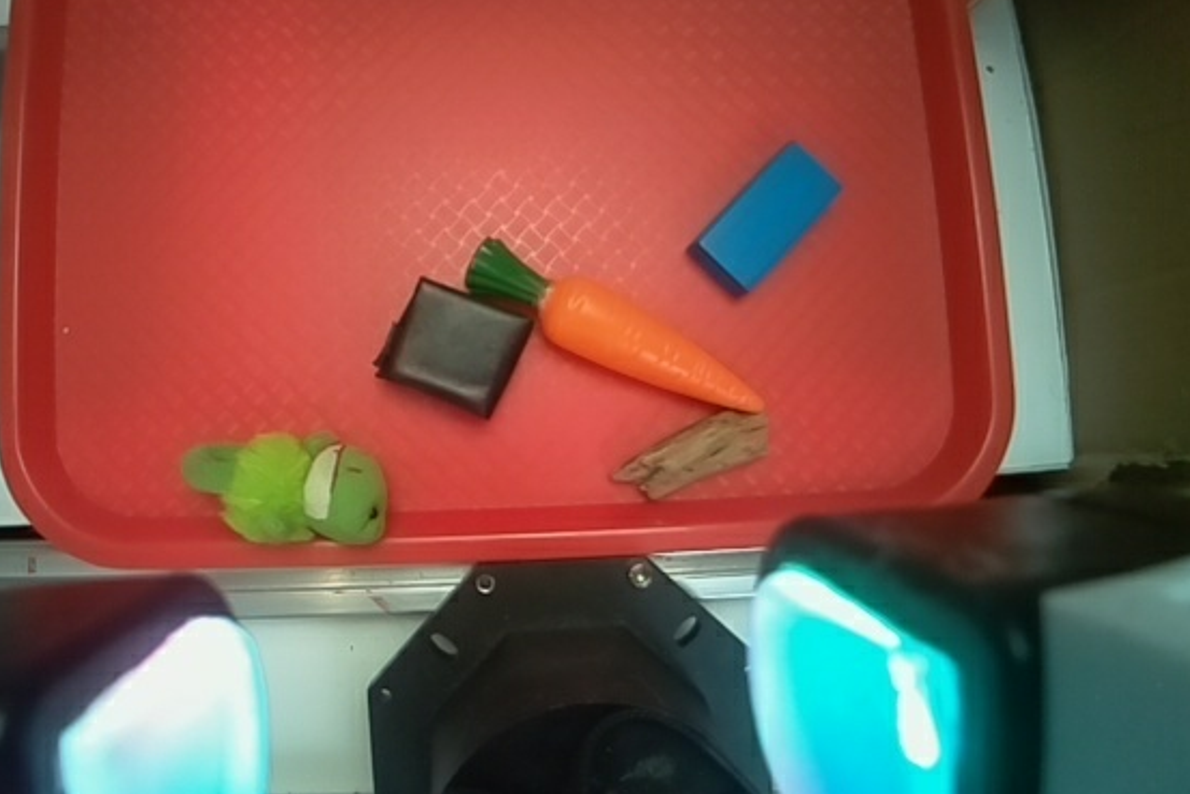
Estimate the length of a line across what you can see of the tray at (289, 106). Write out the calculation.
True size ≈ 40.8 cm
Edges: (0, 212), (991, 189)
Size in the image = √((991 − 0)² + (212 − 189)²) = 991 px
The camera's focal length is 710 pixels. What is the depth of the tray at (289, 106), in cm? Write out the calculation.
Distance from the camera = focal length × true size ÷ size in the image = 710 × 40.8 ÷ 991 = 29.2 cm
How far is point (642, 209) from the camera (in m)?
0.29
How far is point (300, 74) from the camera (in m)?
0.29
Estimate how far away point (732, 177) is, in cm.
29.4
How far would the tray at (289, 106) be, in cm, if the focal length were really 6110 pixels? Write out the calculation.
Distance from the camera = focal length × true size ÷ size in the image = 6110 × 40.8 ÷ 991 = 251.6 cm
